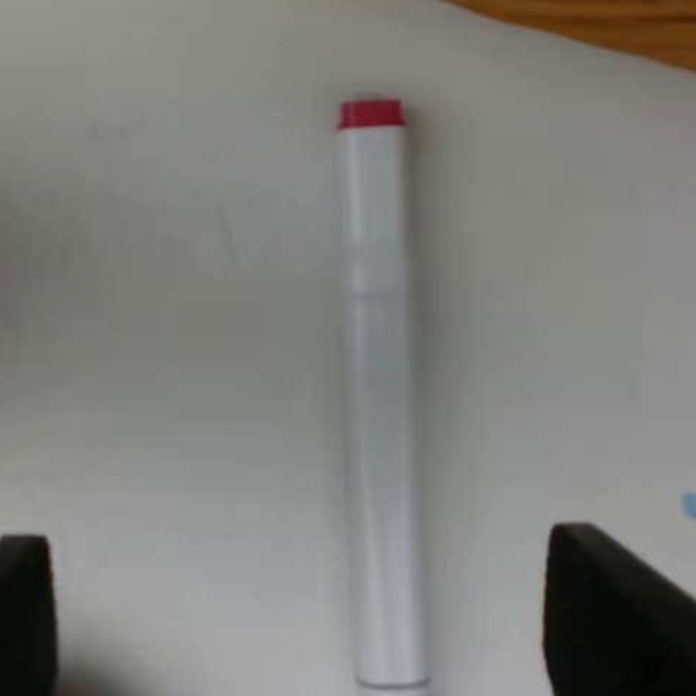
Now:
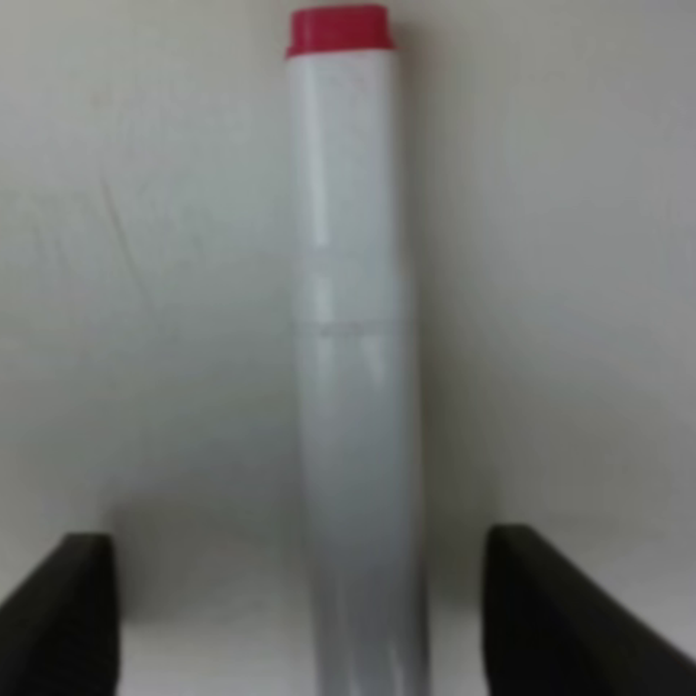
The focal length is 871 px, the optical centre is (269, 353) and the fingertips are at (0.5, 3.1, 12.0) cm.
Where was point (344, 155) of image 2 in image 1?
[372, 188]
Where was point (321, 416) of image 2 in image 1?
[356, 353]
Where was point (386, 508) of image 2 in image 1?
[397, 414]
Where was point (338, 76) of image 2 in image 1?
[370, 141]
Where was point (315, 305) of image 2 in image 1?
[353, 280]
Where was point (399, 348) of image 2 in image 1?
[407, 309]
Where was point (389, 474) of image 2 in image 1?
[400, 392]
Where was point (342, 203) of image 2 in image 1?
[371, 217]
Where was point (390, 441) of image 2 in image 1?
[401, 370]
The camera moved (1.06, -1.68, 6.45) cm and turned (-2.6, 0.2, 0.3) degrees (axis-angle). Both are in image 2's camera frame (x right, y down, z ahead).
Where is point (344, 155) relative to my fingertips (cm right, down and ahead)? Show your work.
In image 1: (372, 188)
Lens distortion: small
Corrected for the turn = (372, 188) rotated by (2.6, -0.2, -0.3) degrees = (369, 146)
Parallax in x = 369 - 344 = 25 px
Pixels from centre = 369 - 269 = 100 px
Depth = (focal length × move right - pixels from centre × move ahead) / parallax = (871 × 1.06 - 100 × 6.45) / 25 = (923.26 - 645) / 25 = 278.26 / 25 = 11.1 cm
Right of the camera = (x - centre x) × depth / focal length = (344 - 269) × 11.1 / 871 = 1.0 cm
Down from the camera = (y - centre y) × depth / focal length = (155 - 353) × 11.1 / 871 = -2.5 cm
Offset = (right, down, depth) - fingertips = (1.0, -2.5, 11.1) - (0.5, 3.1, 12.0) = (0.5, -5.6, -0.9) cm
Between the fingers? no
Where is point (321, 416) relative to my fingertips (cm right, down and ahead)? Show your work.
In image 1: (356, 353)
Lens distortion: small
Corrected for the turn = (356, 353) rotated by (2.6, -0.2, -0.3) degrees = (353, 313)
Parallax in y = 313 - 416 = -103 px
Pixels from centre = 313 - 353 = -40 px
Depth = (focal length × move down - pixels from centre × move ahead) / parallax = (871 × (-1.68) - (-40) × 6.45) / (-103) = (-1463.28 - (-258)) / (-103) = -1205.28 / (-103) = 11.7 cm
Right of the camera = (x - centre x) × depth / focal length = (321 - 269) × 11.7 / 871 = 0.7 cm
Down from the camera = (y - centre y) × depth / focal length = (416 - 353) × 11.7 / 871 = 0.8 cm
Offset = (right, down, depth) - fingertips = (0.7, 0.8, 11.7) - (0.5, 3.1, 12.0) = (0.2, -2.3, -0.3) cm
Between the fingers? no
